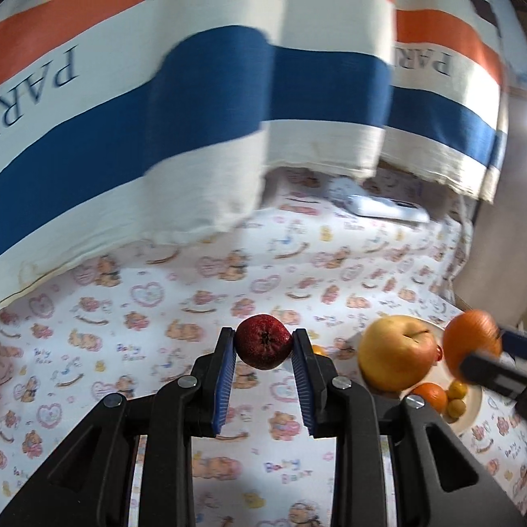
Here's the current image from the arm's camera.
> Tell me if the small dark red fruit would slide into a 5 cm opening without touching the sides. Write 1 for yes and 0 for no.
1
> the small dark red fruit vs the apple, which is further away
apple
